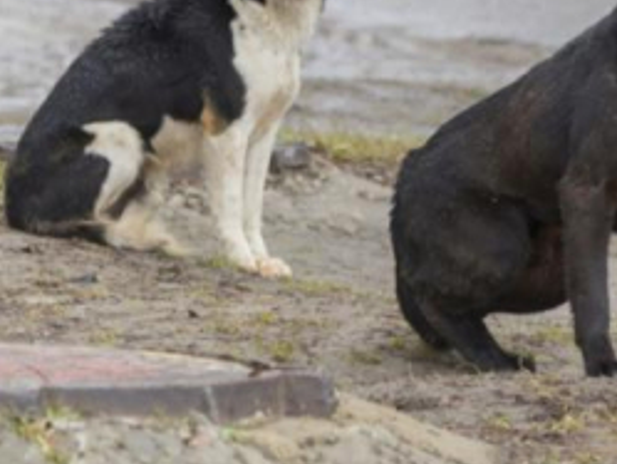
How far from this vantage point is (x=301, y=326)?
17.5 metres

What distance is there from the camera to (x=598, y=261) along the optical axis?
1601 centimetres

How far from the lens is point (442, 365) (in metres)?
17.1

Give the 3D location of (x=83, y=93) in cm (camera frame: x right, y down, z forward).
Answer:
(-77, -47, 2033)

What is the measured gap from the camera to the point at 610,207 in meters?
16.1

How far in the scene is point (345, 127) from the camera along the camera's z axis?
26.7 metres

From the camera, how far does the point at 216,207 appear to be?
66.5ft

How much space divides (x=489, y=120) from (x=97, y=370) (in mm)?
4049

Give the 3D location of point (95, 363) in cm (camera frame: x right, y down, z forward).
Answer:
(-48, 29, 1336)

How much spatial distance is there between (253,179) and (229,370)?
739cm

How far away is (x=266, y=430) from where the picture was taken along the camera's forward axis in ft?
41.4

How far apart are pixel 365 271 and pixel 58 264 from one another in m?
2.19

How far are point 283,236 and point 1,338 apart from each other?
528cm

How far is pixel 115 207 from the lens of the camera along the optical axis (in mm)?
20245

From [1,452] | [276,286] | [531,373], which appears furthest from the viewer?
[276,286]

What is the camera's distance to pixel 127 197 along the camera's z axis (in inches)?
801

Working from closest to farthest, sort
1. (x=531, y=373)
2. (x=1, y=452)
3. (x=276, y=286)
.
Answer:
(x=1, y=452) < (x=531, y=373) < (x=276, y=286)

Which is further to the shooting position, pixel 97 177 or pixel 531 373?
pixel 97 177

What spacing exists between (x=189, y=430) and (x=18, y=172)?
7826mm

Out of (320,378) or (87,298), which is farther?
(87,298)

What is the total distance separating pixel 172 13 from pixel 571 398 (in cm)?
595

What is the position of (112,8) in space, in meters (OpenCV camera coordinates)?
(-1.13, -1.28, 34.25)

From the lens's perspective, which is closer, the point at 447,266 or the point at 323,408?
the point at 323,408
